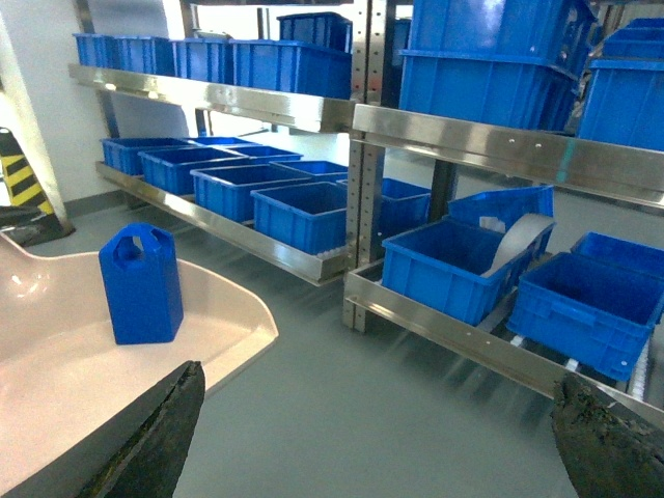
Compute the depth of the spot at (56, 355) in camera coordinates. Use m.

0.306 m

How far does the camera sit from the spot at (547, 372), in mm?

1032 mm

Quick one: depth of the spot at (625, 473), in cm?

7.8 cm

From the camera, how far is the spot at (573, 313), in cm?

106.6 cm

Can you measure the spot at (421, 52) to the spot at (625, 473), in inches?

42.3 in

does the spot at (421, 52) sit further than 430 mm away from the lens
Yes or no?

yes

